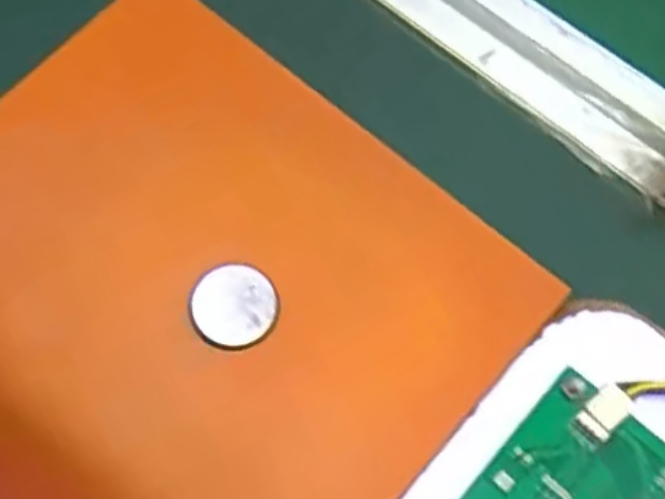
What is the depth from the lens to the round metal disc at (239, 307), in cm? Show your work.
Edge pixels: (187, 306), (279, 306)
Real span across the view ≈ 3.1 cm
Span in pixels = 279 − 187 = 92 px
Focal length ≈ 870 px
Distance = focal length × real span / span in pixels = 870 × 3.1 / 92 = 29.3 cm
